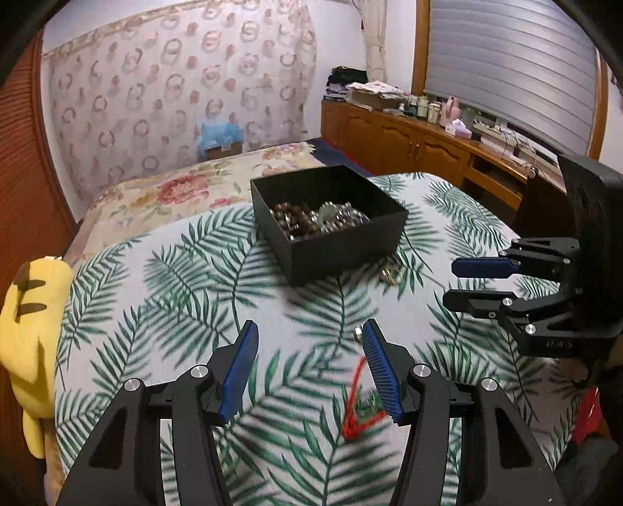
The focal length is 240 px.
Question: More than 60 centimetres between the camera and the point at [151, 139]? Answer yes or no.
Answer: yes

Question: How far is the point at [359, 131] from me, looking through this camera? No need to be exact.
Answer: 167 centimetres

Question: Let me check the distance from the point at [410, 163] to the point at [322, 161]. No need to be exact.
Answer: 62 centimetres

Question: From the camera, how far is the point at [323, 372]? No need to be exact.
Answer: 17 centimetres

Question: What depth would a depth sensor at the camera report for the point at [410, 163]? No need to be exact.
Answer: 137 centimetres

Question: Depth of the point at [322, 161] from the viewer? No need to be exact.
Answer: 120 centimetres

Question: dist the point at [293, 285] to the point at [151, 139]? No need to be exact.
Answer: 199 centimetres

